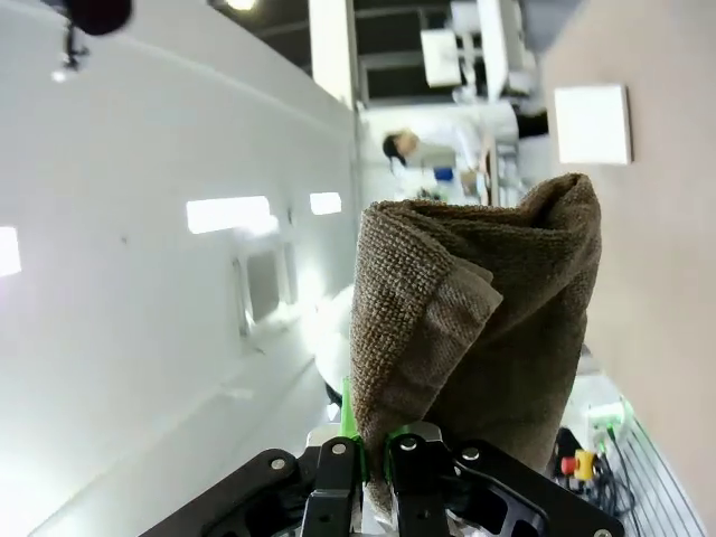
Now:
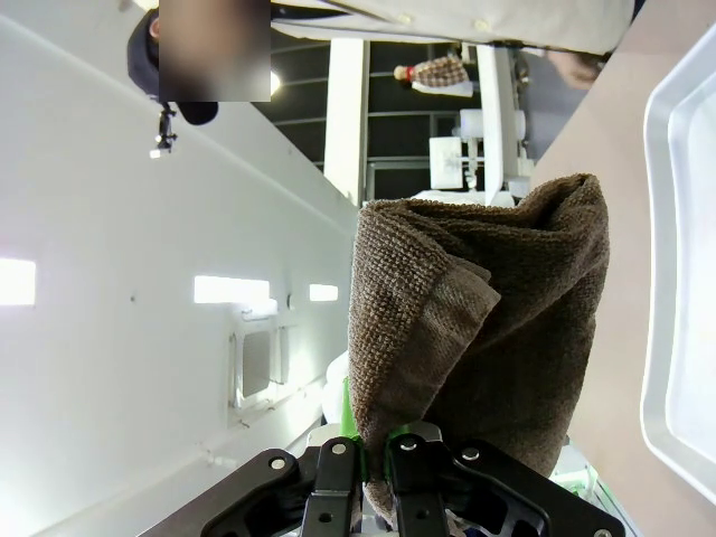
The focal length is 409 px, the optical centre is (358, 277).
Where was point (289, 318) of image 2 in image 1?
[292, 235]
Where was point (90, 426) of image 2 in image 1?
[99, 384]
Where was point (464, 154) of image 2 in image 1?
[460, 48]
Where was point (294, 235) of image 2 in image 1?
[289, 147]
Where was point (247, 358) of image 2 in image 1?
[254, 281]
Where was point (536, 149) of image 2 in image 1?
[535, 40]
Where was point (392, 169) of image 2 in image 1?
[384, 67]
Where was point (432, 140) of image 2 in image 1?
[424, 34]
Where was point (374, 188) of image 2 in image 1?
[367, 88]
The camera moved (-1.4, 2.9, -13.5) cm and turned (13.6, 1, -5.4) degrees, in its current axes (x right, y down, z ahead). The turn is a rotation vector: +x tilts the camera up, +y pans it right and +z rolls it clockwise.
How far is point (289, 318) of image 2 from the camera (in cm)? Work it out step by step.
Same point in image 1: (292, 235)
Lens distortion: small
With the camera's turn undone = (292, 235) rotated by (-13.6, -1, 5.4) degrees = (284, 326)
Parallax in y = 326 − 318 = 8 px, too small to triangulate
Depth by eye ≈ 376.8 cm
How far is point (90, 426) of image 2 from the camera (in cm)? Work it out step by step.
Same point in image 1: (99, 384)
Lens distortion: too large to triangulate
Depth by eye ≈ 153.4 cm
